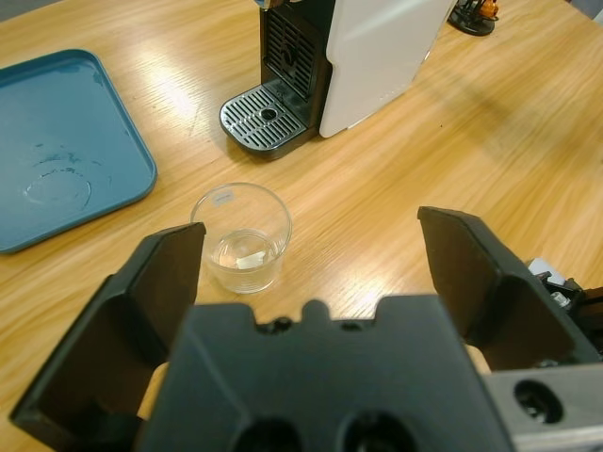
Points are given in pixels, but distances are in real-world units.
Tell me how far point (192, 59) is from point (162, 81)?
55mm

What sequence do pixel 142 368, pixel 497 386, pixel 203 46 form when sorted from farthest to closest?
pixel 203 46, pixel 142 368, pixel 497 386

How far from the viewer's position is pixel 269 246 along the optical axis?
0.286m

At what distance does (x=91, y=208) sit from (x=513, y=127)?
0.560m

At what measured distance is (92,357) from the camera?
0.209 feet

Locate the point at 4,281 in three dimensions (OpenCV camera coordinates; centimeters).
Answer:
(-26.3, 3.2, 23.4)

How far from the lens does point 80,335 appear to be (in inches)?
2.41

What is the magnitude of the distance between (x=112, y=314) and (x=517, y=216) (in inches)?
16.78

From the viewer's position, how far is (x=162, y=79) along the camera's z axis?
13.72 inches

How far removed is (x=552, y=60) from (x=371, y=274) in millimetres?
601

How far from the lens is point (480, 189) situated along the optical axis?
360mm

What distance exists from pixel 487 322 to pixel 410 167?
312 millimetres

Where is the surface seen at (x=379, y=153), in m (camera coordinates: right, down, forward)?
(0.091, -0.115, 0.357)

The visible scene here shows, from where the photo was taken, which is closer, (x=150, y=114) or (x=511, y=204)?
(x=150, y=114)

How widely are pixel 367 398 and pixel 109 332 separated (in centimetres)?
6.5

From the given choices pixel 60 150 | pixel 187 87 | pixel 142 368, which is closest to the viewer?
pixel 142 368

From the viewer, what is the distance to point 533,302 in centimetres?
6.8

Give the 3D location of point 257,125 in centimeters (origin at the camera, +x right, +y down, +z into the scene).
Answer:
(-5.6, -13.3, 31.3)

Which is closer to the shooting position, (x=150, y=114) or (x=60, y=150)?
(x=60, y=150)

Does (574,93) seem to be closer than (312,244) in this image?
No

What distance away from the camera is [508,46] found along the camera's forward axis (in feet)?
1.671

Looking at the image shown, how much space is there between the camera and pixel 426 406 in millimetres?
41

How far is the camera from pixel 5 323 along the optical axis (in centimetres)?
22.2
